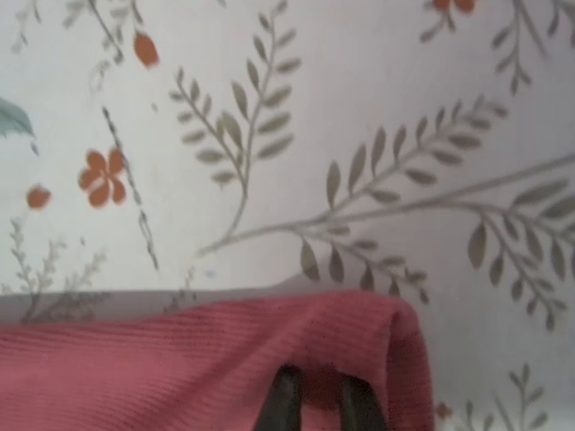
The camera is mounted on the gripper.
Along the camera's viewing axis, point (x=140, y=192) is 4.7 inches out.
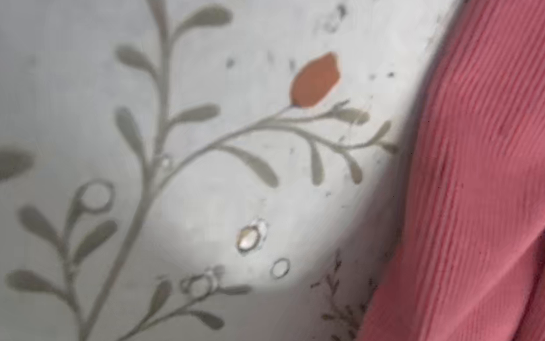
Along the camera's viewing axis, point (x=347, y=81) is 3.3 inches out.
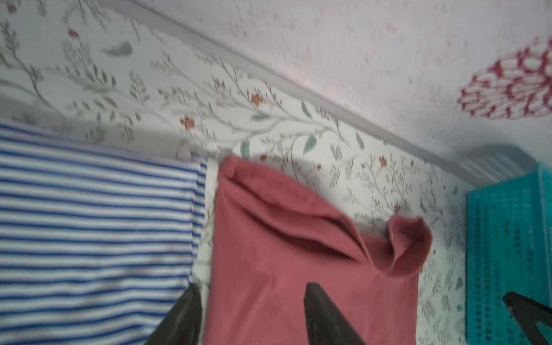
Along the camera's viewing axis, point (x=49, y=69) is 6.6 inches out.
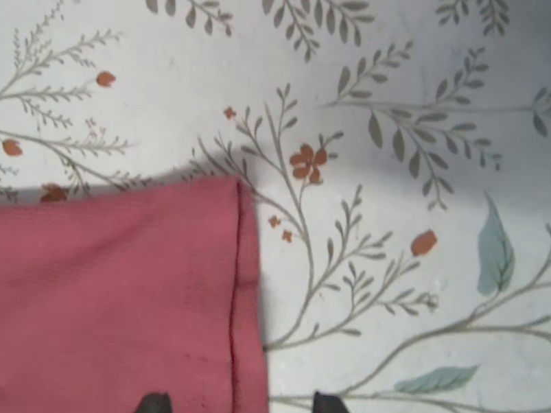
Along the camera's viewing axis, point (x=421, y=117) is 6.3 inches out.
